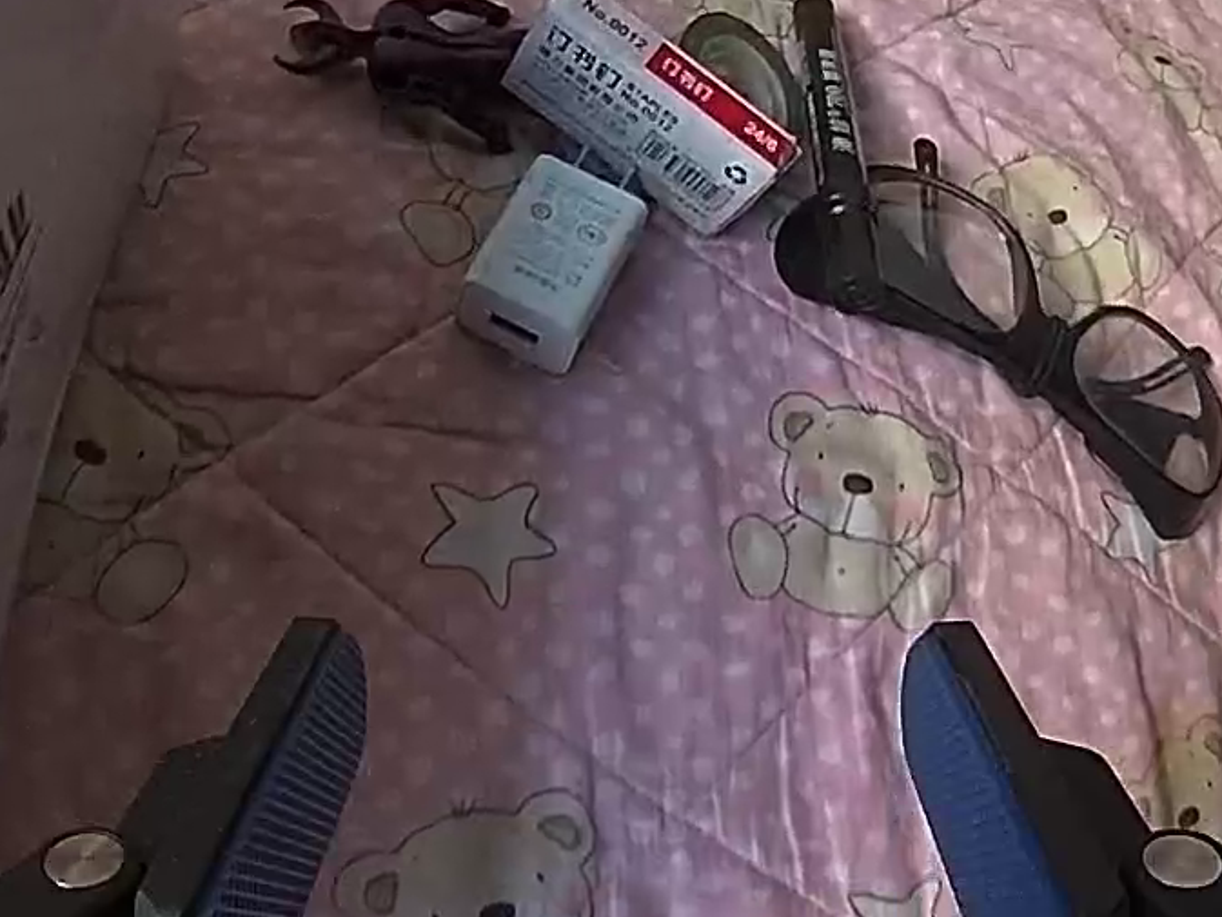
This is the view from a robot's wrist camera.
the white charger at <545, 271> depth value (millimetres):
250
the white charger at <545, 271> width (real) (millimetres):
30
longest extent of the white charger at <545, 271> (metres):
0.047
